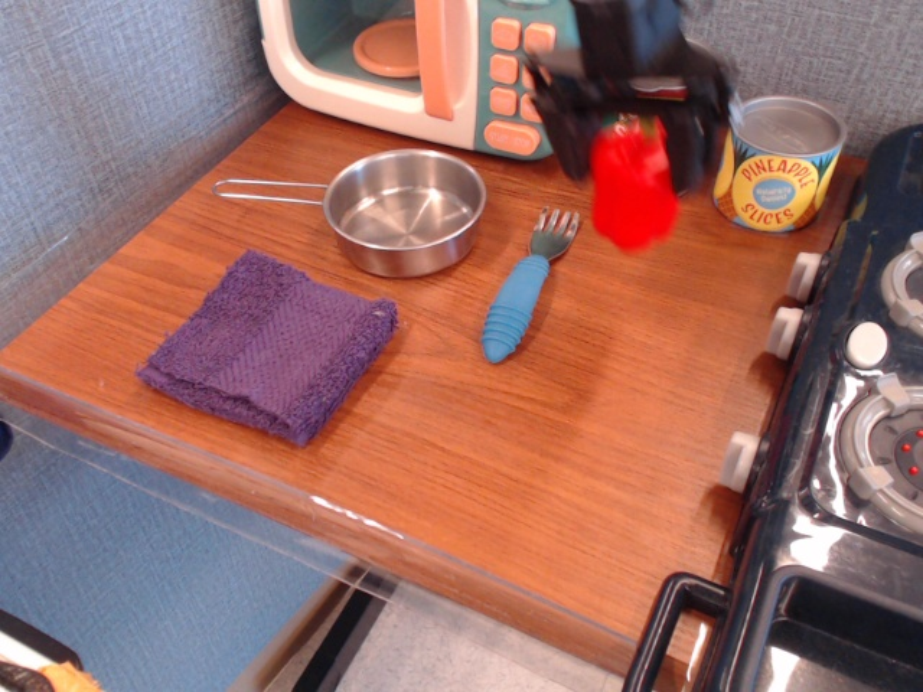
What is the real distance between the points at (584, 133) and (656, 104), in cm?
5.1
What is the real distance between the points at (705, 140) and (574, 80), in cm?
7.4
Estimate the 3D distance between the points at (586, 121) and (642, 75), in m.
0.058
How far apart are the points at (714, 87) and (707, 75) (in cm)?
0.8
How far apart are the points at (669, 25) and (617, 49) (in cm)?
3.5
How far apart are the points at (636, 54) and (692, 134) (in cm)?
4.3
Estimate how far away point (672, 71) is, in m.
0.376
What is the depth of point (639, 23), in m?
0.367
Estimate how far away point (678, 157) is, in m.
0.396
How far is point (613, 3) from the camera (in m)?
0.358
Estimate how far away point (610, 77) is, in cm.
38.6
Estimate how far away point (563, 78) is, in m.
0.415
